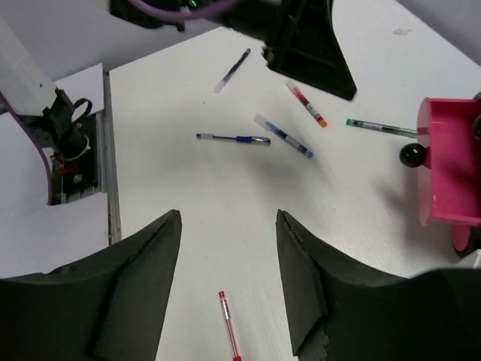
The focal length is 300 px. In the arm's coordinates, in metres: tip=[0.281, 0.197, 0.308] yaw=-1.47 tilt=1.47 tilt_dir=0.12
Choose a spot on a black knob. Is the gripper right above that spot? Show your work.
Black knob: at (413, 154)
Going straight down, the gripper lands at: (278, 316)
Offset right in the image ≈ 0.182 m
Offset up in the image ≈ 0.159 m
Image right, in the arm's axes = (cos(yaw), sin(yaw)) = (cos(-1.47), sin(-1.47)) = (0.101, -0.995)
Image up, in the arm's axes = (-sin(yaw), cos(yaw)) = (0.995, 0.101)
Move = offset right × image right + offset up × image up = 0.182 × (0.101, -0.995) + 0.159 × (0.995, 0.101) = (0.177, -0.165) m
Goal = tip + move = (0.281, 0.197) + (0.177, -0.165) = (0.458, 0.032) m
Distance to move = √(0.177² + (-0.165)²) = 0.242 m
Lined up (within 0.02 m)? 0.242 ≥ 0.02, so no
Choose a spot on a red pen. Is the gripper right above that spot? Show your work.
Red pen: at (224, 306)
Going straight down, the gripper lands at: (278, 316)
Offset right in the image ≈ -0.075 m
Offset up in the image ≈ 0.015 m
Image right, in the arm's axes = (cos(yaw), sin(yaw)) = (cos(-1.47), sin(-1.47)) = (0.101, -0.995)
Image up, in the arm's axes = (-sin(yaw), cos(yaw)) = (0.995, 0.101)
Move = offset right × image right + offset up × image up = -0.075 × (0.101, -0.995) + 0.015 × (0.995, 0.101) = (0.007, 0.076) m
Goal = tip + move = (0.281, 0.197) + (0.007, 0.076) = (0.288, 0.273) m
Distance to move = √(0.007² + 0.076²) = 0.076 m
Lined up (within 0.02 m)? 0.076 ≥ 0.02, so no
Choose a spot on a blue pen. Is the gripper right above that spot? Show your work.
Blue pen: at (259, 119)
Going straight down, the gripper lands at: (278, 316)
Offset right in the image ≈ -0.015 m
Offset up in the image ≈ 0.349 m
Image right, in the arm's axes = (cos(yaw), sin(yaw)) = (cos(-1.47), sin(-1.47)) = (0.101, -0.995)
Image up, in the arm's axes = (-sin(yaw), cos(yaw)) = (0.995, 0.101)
Move = offset right × image right + offset up × image up = -0.015 × (0.101, -0.995) + 0.349 × (0.995, 0.101) = (0.346, 0.050) m
Goal = tip + move = (0.281, 0.197) + (0.346, 0.050) = (0.627, 0.247) m
Distance to move = √(0.346² + 0.050²) = 0.350 m
Lined up (within 0.02 m)? 0.350 ≥ 0.02, so no
